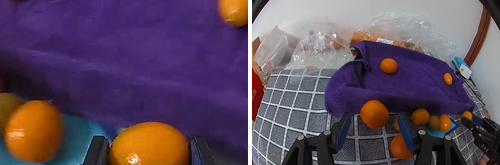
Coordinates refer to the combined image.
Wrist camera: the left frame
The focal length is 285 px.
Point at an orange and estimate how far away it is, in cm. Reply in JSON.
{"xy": [149, 160], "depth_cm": 9.7}
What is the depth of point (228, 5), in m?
0.207
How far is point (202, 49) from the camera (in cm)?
20.0
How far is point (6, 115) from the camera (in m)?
0.152
